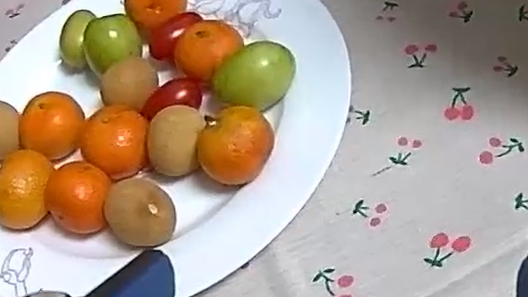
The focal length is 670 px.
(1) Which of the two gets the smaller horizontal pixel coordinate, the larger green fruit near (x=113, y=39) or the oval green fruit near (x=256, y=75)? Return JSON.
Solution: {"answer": "the larger green fruit"}
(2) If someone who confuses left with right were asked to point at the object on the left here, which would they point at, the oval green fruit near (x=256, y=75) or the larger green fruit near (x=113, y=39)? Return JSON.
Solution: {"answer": "the oval green fruit"}
